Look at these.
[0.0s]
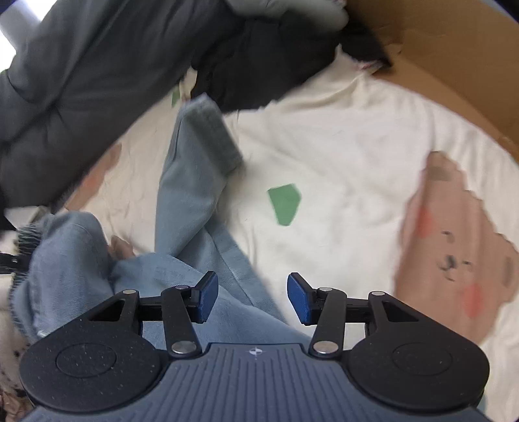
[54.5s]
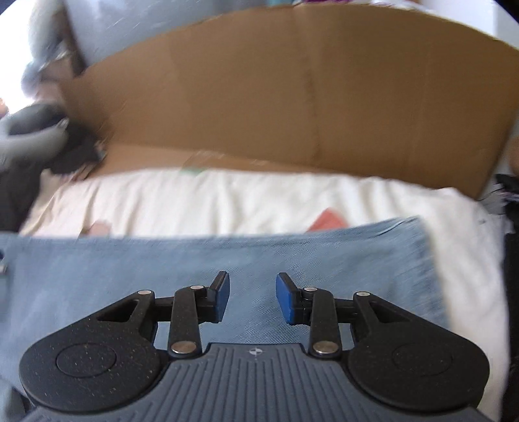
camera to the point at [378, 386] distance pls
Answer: 1.5 inches
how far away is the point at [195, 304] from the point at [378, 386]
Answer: 2.5 inches
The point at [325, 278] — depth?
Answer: 7.5 inches
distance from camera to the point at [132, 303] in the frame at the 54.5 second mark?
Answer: 3.0 inches
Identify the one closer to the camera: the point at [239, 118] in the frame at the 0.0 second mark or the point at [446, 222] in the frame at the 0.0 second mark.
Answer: The point at [446, 222] in the frame at the 0.0 second mark
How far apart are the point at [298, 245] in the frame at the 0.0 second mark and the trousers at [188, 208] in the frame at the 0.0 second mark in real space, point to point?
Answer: 5.0 inches
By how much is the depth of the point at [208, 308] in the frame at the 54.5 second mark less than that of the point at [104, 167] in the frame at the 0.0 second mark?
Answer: 13.1 inches
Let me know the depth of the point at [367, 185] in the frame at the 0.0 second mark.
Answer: 9.7 inches
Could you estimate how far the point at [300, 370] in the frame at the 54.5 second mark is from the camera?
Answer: 1.9 inches
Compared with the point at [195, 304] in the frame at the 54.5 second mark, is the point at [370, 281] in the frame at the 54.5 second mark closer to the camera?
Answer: No
